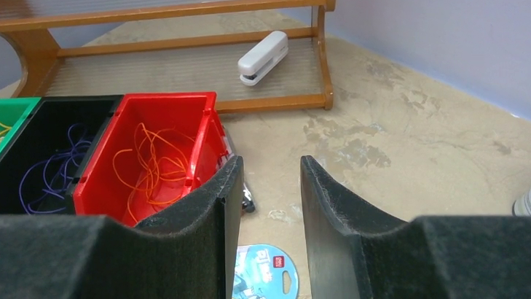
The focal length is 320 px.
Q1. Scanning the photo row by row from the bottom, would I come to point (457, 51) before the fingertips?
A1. no

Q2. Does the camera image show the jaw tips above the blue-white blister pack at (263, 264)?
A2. yes

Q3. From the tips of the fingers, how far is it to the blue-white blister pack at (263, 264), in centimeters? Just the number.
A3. 23.0

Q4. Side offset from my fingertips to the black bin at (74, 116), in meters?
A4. left 0.268

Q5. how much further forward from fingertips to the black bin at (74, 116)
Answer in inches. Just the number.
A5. 7.7

